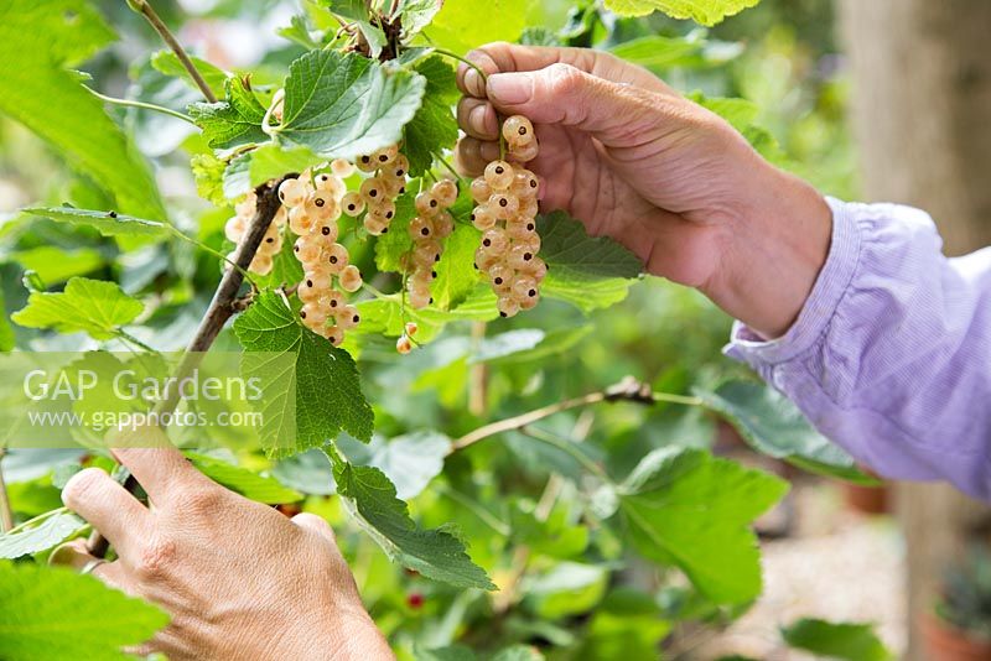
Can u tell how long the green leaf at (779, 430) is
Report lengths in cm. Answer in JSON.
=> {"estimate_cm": 9.0}
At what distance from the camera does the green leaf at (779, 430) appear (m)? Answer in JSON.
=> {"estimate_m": 0.658}
